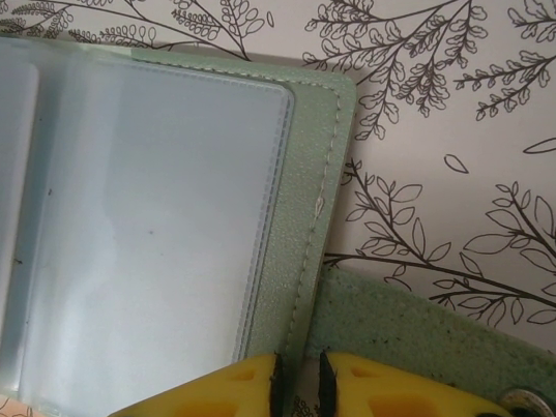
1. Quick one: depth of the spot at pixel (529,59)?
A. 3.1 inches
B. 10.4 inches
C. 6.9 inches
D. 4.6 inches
A. 3.1 inches
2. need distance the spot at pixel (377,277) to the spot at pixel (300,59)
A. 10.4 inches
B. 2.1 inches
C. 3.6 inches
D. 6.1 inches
B. 2.1 inches
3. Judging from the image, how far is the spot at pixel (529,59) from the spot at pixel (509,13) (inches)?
0.4 inches
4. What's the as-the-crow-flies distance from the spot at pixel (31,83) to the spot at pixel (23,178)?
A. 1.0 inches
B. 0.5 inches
A. 1.0 inches
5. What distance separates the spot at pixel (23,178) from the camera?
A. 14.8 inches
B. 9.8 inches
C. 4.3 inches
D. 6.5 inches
C. 4.3 inches
